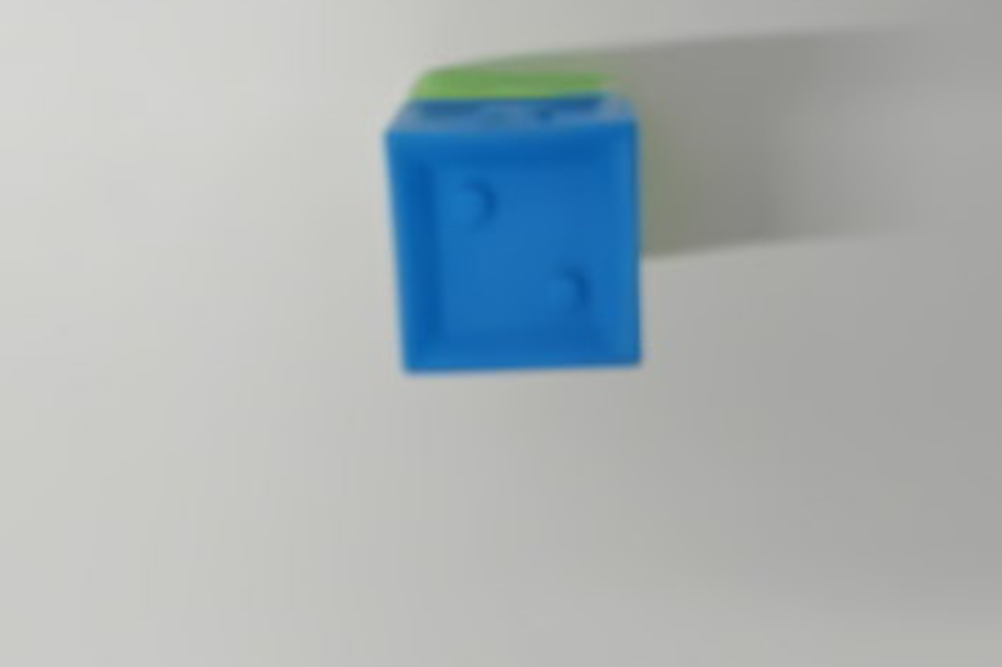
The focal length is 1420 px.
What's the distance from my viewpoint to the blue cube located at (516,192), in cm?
about 30.4 cm

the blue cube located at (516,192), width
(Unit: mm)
about 52 mm

